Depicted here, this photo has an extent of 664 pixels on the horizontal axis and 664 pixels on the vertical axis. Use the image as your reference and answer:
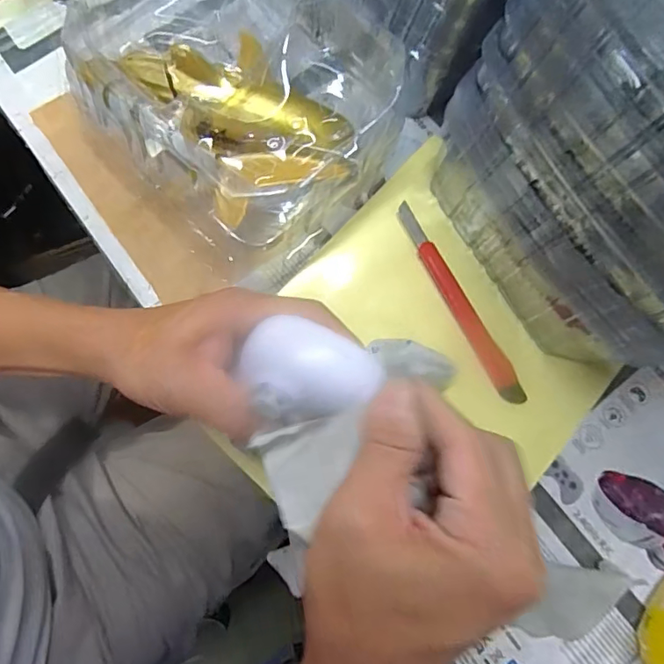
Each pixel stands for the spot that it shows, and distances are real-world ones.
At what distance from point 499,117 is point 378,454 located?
205 millimetres

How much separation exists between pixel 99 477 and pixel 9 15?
0.409m

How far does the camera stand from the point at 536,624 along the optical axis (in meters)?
0.355

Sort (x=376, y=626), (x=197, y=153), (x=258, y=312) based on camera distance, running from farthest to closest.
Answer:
(x=197, y=153)
(x=258, y=312)
(x=376, y=626)

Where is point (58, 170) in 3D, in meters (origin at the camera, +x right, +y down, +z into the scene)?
(-0.211, -0.124, 0.363)

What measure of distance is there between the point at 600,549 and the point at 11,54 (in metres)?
0.558

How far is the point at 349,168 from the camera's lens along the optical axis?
337mm

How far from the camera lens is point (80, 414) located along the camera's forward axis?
1.737 feet

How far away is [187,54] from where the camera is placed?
32.5cm

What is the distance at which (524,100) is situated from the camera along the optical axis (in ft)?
0.966

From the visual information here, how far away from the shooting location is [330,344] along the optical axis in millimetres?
263

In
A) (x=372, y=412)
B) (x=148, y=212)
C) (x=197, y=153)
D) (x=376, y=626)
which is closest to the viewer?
(x=376, y=626)

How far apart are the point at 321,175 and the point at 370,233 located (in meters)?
0.070

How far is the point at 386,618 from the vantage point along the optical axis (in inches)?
8.15

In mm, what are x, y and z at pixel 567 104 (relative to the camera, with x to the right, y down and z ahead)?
(108, -111, 272)

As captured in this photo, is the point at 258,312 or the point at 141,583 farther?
the point at 141,583

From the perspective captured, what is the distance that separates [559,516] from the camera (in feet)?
1.236

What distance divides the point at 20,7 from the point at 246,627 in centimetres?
100.5

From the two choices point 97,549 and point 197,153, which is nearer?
point 197,153

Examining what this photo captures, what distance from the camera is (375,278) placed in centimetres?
38.9

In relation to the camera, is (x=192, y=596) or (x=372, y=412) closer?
(x=372, y=412)

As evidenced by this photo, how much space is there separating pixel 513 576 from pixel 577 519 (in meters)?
0.196

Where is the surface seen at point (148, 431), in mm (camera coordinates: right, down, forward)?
(-202, 107, 543)
